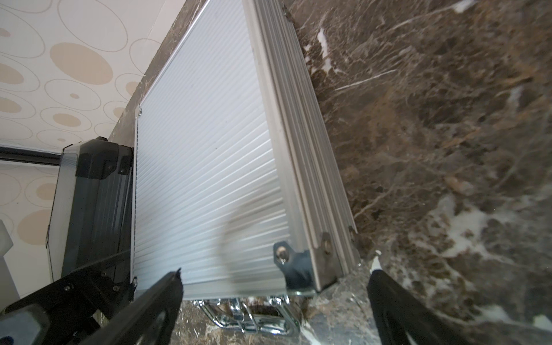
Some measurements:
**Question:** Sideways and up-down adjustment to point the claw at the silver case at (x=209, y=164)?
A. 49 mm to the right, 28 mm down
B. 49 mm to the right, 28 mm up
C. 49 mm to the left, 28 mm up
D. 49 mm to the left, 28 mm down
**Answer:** C. 49 mm to the left, 28 mm up

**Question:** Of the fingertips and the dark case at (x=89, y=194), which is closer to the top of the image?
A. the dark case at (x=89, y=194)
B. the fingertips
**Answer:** A. the dark case at (x=89, y=194)

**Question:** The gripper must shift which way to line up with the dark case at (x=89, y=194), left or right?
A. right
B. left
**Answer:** B. left

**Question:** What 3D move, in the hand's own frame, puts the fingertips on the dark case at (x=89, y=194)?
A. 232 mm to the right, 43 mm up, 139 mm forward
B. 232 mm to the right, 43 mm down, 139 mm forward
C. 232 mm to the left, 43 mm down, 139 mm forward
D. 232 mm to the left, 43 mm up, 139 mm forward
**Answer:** C. 232 mm to the left, 43 mm down, 139 mm forward

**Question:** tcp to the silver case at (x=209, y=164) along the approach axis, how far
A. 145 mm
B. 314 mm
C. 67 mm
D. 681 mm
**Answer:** C. 67 mm

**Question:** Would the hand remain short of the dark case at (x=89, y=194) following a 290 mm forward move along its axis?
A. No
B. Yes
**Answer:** A. No

